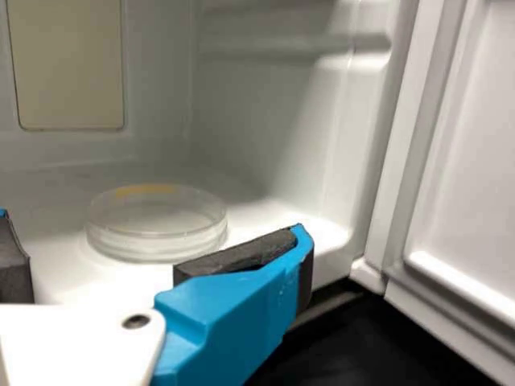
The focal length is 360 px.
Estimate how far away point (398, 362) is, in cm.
26.2
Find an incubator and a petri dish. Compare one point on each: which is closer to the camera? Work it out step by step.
Incubator: at (273, 97), depth ~ 33.0 cm
Petri dish: at (157, 219), depth ~ 27.9 cm
Compare the depths: 27.9 < 33.0
Answer: petri dish
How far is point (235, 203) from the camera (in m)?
0.339
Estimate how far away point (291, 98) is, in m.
0.310
